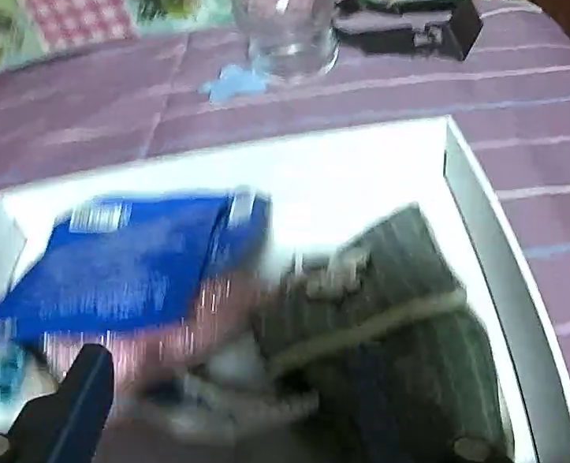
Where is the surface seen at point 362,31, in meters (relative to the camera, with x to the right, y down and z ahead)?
(0.068, -0.168, 0.383)

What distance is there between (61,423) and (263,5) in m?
0.322

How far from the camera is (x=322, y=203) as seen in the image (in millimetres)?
259

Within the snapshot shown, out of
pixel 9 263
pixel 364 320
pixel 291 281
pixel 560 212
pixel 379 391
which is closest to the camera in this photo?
pixel 379 391

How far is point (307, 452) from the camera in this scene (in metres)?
0.166

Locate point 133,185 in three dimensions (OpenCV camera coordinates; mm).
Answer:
(-83, -25, 258)

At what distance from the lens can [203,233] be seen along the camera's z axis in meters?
0.210

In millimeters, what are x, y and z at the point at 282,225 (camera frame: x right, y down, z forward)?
(-1, -3, 255)

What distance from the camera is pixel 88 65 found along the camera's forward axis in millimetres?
493

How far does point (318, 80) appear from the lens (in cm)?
36.7

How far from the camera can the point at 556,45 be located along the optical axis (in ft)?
1.164

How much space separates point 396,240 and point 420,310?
4.5cm

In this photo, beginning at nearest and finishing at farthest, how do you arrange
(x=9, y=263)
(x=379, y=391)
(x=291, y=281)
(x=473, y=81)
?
(x=379, y=391), (x=291, y=281), (x=9, y=263), (x=473, y=81)

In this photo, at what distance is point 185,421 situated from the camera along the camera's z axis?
0.157 metres

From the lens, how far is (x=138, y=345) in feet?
0.511

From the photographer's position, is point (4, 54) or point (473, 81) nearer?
point (473, 81)

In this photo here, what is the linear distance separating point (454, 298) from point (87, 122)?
35.6 cm

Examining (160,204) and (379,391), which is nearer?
(379,391)

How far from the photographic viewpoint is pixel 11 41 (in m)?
0.503

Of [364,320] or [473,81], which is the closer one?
[364,320]

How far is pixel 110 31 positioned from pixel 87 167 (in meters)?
0.254

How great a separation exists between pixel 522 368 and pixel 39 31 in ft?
1.931

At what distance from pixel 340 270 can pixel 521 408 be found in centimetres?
9.0
